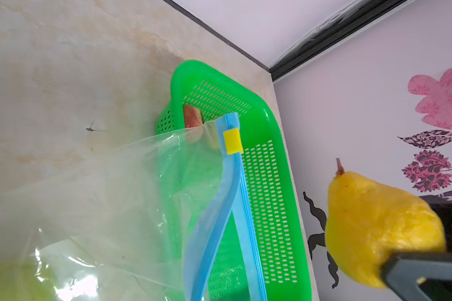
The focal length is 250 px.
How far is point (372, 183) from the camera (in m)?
0.154
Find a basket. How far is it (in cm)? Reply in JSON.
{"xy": [202, 86], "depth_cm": 39.3}
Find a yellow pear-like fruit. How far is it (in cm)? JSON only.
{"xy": [382, 221], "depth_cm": 13.3}
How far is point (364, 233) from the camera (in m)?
0.136
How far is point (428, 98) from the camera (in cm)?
56.5
